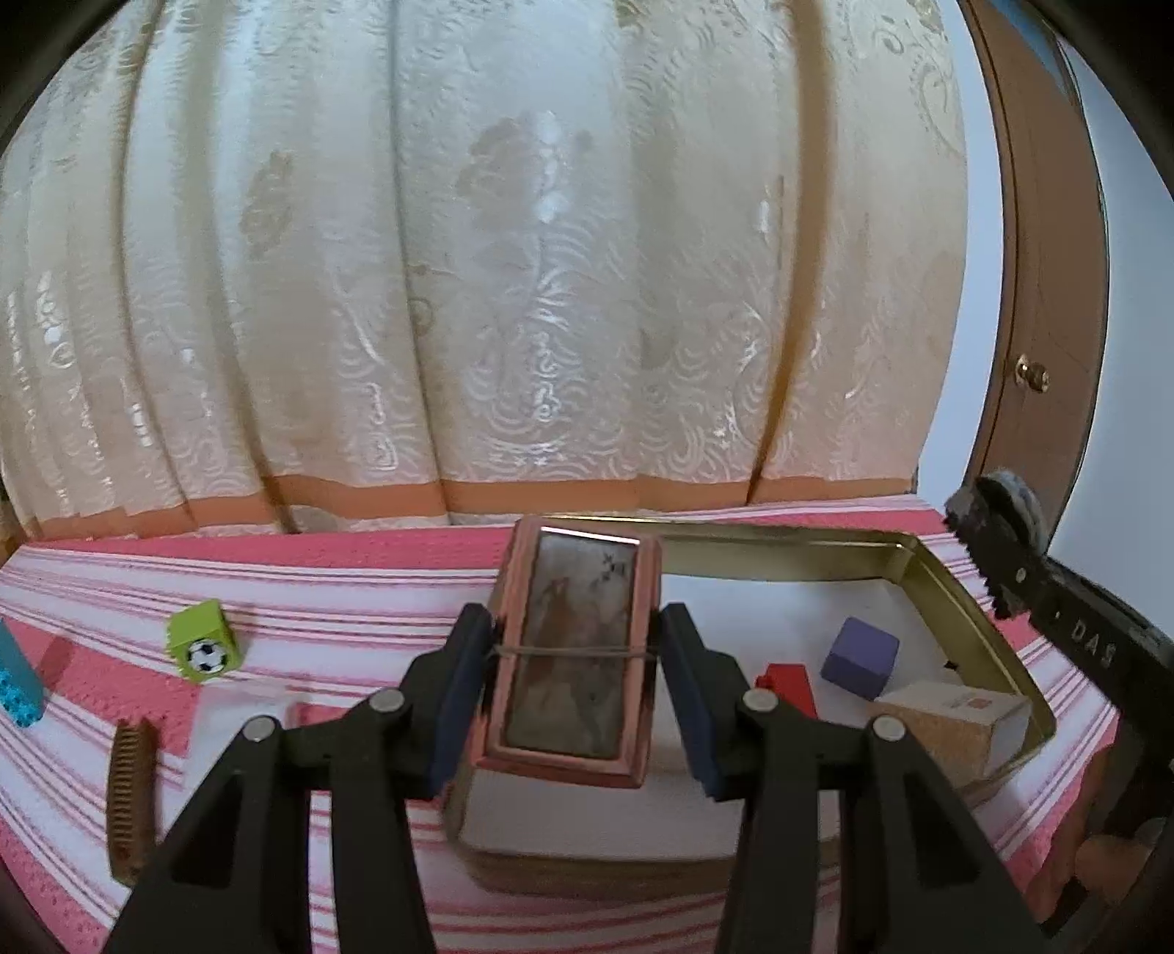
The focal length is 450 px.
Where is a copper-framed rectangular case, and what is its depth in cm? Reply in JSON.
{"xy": [617, 759], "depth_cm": 9.6}
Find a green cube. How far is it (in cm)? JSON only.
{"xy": [202, 643], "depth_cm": 17.5}
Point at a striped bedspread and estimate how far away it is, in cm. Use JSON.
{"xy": [332, 614], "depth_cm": 24.8}
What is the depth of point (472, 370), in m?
0.298
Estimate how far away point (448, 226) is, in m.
0.249
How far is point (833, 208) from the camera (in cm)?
24.1
